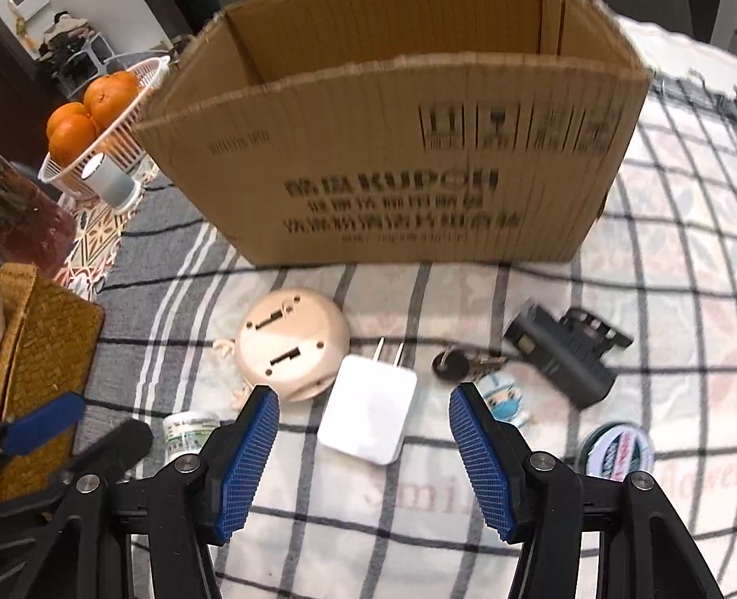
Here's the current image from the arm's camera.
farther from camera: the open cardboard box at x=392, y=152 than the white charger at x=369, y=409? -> No
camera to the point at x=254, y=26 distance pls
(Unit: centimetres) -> The camera is 20.3 centimetres from the point at x=254, y=26.
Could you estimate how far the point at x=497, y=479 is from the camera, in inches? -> Depth: 2.7 inches.
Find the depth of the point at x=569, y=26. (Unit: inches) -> 5.6 inches.
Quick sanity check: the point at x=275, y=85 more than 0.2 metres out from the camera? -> No
